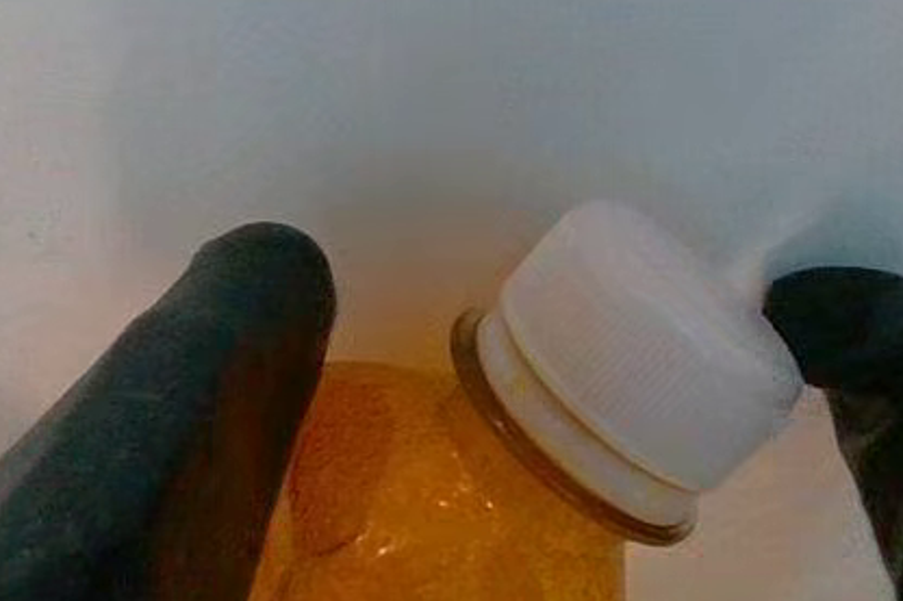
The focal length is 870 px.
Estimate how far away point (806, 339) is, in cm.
8.7
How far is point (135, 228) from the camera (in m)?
0.113
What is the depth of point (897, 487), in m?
0.077
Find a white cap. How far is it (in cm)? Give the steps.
Position in the image: (647, 376)
Edge pixels: (521, 263), (741, 460)
Size in the image = sqrt((741 - 521)**2 + (460 - 263)**2) = 295 px
Real size ~ 2.8 cm
Depth = focal length * real size / size in the image = 870 * 2.8 / 295 = 8.3 cm
